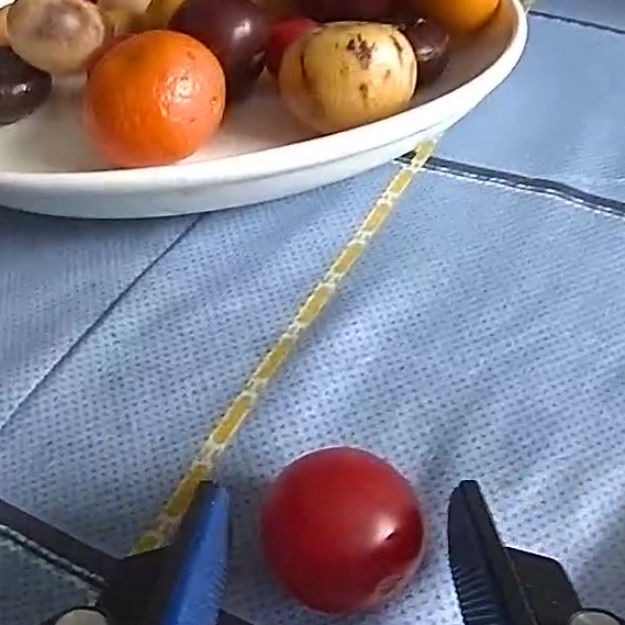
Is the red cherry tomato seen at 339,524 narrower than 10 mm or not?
nope
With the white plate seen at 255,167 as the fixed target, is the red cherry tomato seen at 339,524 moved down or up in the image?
up
